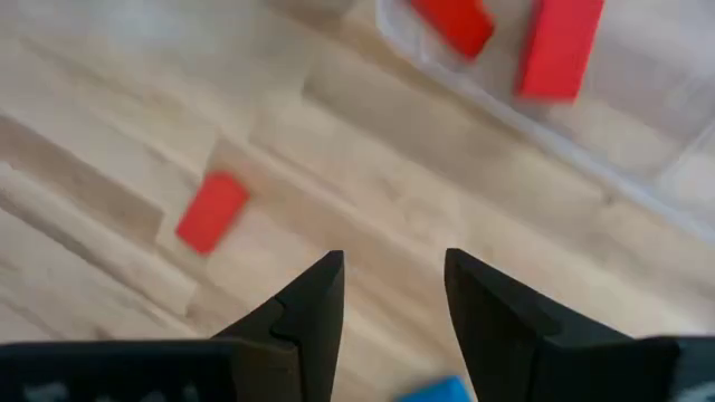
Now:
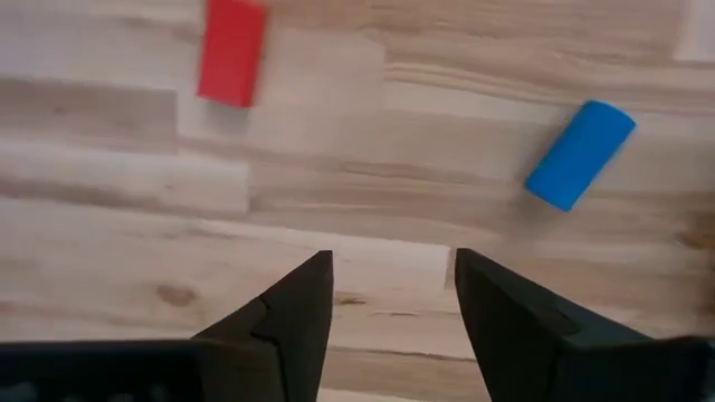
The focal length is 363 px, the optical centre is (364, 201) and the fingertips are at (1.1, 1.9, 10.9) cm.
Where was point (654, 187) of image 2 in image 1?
out of view
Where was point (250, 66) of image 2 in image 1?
[223, 226]
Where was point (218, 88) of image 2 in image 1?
[190, 236]
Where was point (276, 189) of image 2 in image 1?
[210, 312]
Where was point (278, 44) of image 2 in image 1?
[248, 220]
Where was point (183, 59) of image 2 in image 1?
[179, 195]
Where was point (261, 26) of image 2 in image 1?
[242, 203]
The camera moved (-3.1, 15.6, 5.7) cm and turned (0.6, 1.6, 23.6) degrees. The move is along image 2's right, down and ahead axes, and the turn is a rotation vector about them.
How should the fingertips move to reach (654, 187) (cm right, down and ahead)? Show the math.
In image 1: out of view, so can't triangulate
Estimated depth ≈ 22.9 cm
Right of the camera ≈ 18.5 cm
Down from the camera ≈ -0.9 cm
From the fingertips = (right, down, depth) − fingertips = (18.5, -0.9, 22.9) − (1.1, 1.9, 10.9) = (17.4, -2.8, 12.0) cm
Between the fingers? no
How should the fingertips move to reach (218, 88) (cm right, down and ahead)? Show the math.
In image 1: (190, 236)
Lens distortion: small
With the camera's turn undone = (190, 236) rotated by (-0.6, -1.6, -23.6) degrees = (207, 310)
Disparity in y = 310 − 88 = 222 px
Pixels from centre = 310 − 201 = 109 px
Depth = (focal length × move down − pixels from centre × move ahead) / disparity = (363 × 15.6 − 109 × 5.7) / 222 = (5662.8 − 621.3) / 222 = 5041.5 / 222 = 22.7 cm
Right of the camera = (x − centre x) × depth / focal length = (218 − 364) × 22.7 / 363 = -9.1 cm
Down from the camera = (y − centre y) × depth / focal length = (88 − 201) × 22.7 / 363 = -7.1 cm
From the fingertips = (right, down, depth) − fingertips = (-9.1, -7.1, 22.7) − (1.1, 1.9, 10.9) = (-10.2, -9.0, 11.8) cm
Between the fingers? no
